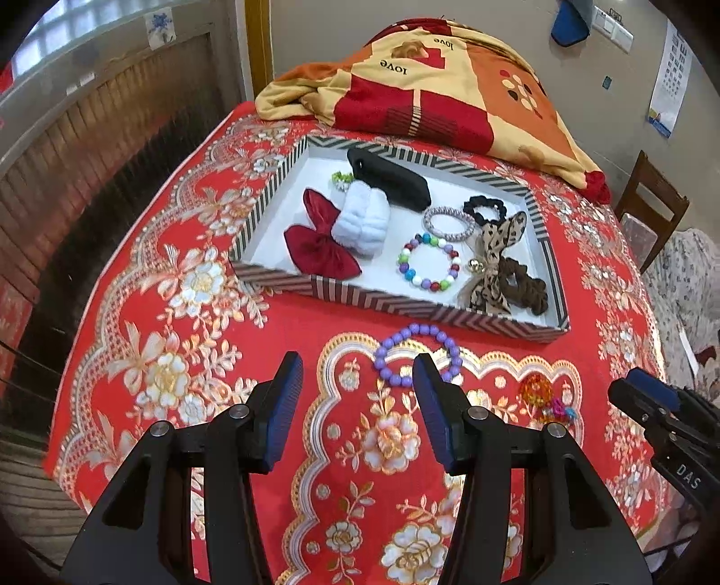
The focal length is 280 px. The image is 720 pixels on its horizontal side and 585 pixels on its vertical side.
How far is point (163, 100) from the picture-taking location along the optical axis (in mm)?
338

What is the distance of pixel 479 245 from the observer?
0.29 m

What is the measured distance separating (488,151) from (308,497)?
0.54m

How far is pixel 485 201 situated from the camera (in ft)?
1.07

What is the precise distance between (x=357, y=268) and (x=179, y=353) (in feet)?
0.61

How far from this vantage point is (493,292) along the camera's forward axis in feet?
0.71

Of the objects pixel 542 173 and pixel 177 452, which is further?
pixel 542 173

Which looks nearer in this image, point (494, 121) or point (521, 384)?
point (521, 384)

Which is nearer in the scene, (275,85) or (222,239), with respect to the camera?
(222,239)

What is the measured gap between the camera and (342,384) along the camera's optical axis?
21.4 centimetres

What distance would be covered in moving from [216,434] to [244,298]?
19.3 centimetres

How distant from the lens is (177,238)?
27.6cm

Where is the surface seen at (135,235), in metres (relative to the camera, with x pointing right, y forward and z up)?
(-0.294, 0.277, 0.079)

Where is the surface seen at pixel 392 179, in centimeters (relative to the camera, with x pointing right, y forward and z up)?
(4.0, 29.3, 13.0)

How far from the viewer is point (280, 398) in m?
0.09

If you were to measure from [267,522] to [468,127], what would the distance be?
56.9 cm

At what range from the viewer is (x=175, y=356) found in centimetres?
21.0
